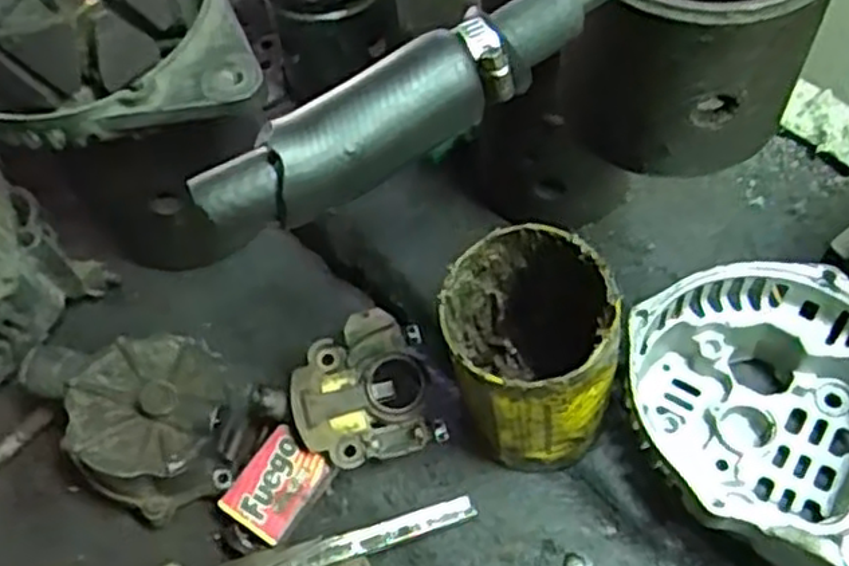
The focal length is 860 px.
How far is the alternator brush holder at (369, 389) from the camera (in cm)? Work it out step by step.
Opposite edges: (353, 313), (401, 457)
Actual span ≈ 7.8 cm
Span in the image = sqrt((401 - 353)^2 + (457 - 313)^2) = 152 px
Distance = focal length * actual span / span in the image = 860 * 7.8 / 152 = 44.1 cm
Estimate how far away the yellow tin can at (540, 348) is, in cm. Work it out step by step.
Opposite edges: (529, 223), (529, 471)
Actual span ≈ 11.5 cm
Span in the image = 471 - 223 = 248 px
Distance = focal length * actual span / span in the image = 860 * 11.5 / 248 = 39.9 cm
